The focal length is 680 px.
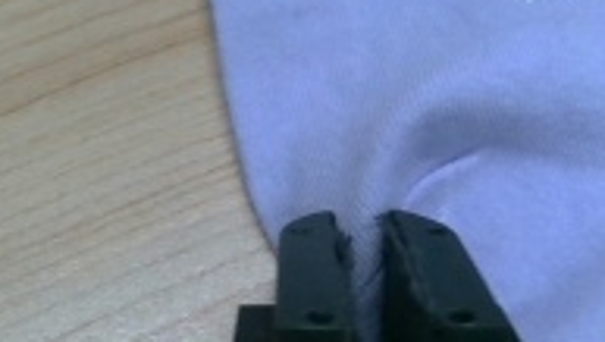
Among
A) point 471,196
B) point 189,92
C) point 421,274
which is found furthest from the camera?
point 189,92

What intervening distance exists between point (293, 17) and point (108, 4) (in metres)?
0.039

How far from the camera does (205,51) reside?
0.128 meters

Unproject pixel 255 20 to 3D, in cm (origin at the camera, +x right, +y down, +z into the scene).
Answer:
(-0.8, -2.5, 11.9)

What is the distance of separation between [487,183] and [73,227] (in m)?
0.069

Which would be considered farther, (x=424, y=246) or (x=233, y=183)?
(x=233, y=183)

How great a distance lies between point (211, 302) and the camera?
0.112 meters

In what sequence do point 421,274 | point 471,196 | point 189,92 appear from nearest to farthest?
point 421,274 → point 471,196 → point 189,92

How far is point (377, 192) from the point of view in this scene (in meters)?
0.099

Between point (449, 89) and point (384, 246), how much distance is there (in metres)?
0.026

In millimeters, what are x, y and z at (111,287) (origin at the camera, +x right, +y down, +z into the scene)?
(-32, 19, 112)

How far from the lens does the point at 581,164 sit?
10.6 centimetres

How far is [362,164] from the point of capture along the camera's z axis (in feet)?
0.331

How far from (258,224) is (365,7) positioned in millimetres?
41

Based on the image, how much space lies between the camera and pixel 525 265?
10.0 centimetres

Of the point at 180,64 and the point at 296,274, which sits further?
the point at 180,64

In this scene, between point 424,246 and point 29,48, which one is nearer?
point 424,246

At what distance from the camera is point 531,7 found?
0.113 metres

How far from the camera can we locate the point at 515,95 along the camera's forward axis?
0.104 metres

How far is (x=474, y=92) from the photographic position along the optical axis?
10.3 centimetres

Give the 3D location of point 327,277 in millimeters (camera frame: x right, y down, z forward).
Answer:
(3, 13, 82)

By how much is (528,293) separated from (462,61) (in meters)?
0.036
